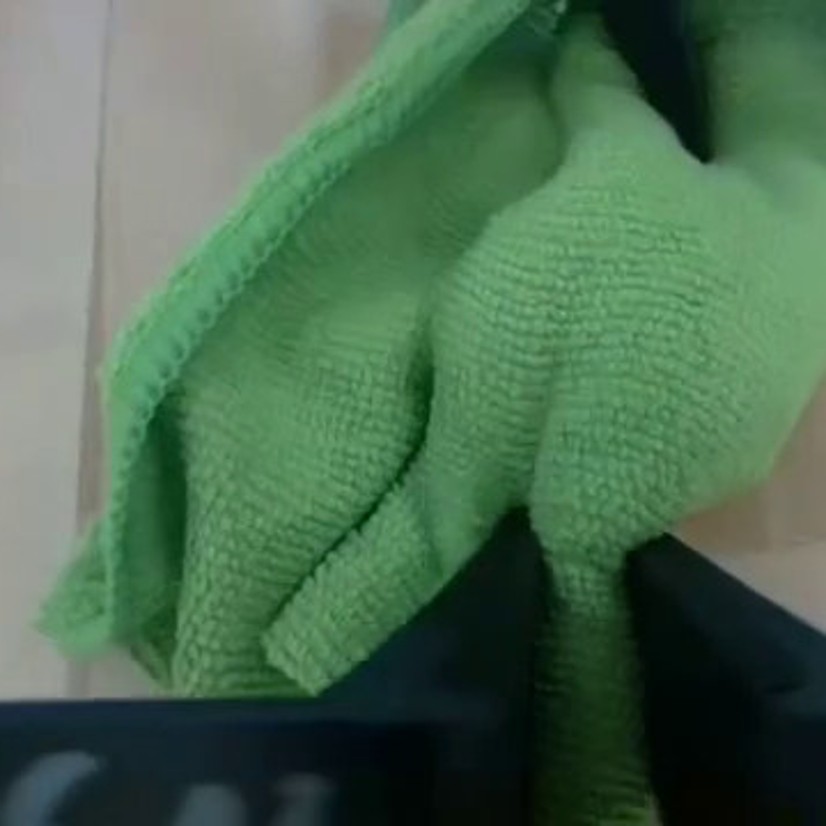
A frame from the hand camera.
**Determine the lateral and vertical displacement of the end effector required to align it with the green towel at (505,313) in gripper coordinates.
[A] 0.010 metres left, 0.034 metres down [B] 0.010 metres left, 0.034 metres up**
[B] 0.010 metres left, 0.034 metres up

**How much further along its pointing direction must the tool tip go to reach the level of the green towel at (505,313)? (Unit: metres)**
0.007 metres.

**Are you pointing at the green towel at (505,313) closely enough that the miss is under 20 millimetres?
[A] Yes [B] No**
[B] No

